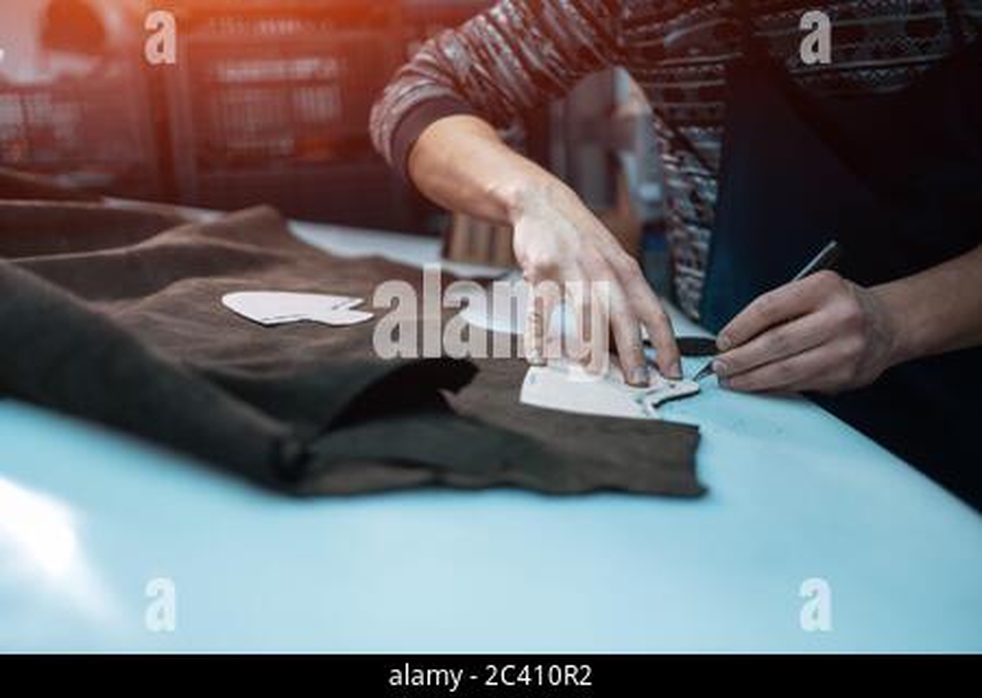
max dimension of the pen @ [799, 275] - 14 cm.
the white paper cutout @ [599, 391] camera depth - 91 cm.
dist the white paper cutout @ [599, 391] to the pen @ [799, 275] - 17 cm.
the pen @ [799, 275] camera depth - 96 cm.
